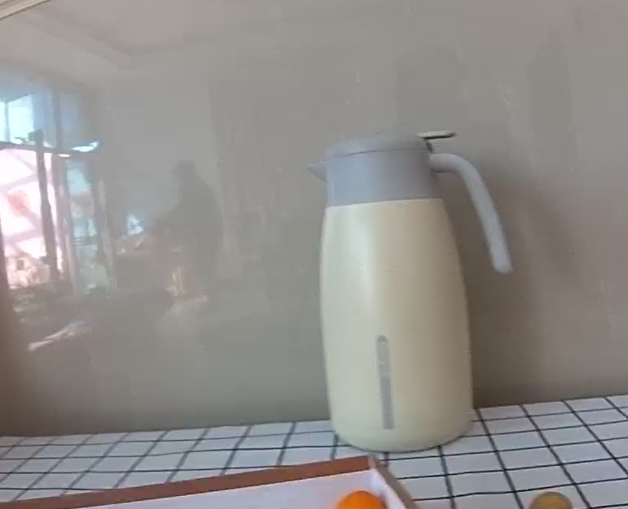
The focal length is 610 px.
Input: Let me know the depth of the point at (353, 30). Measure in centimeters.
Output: 64.7 cm
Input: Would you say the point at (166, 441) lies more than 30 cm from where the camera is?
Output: yep
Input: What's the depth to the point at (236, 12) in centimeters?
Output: 66.1 cm
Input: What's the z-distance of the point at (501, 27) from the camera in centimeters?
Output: 62.8 cm
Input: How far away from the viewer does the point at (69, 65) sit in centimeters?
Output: 68.7 cm
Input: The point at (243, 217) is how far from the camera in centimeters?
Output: 66.9 cm
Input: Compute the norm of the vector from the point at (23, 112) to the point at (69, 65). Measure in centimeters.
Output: 8.3 cm
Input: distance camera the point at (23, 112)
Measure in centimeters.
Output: 69.7 cm
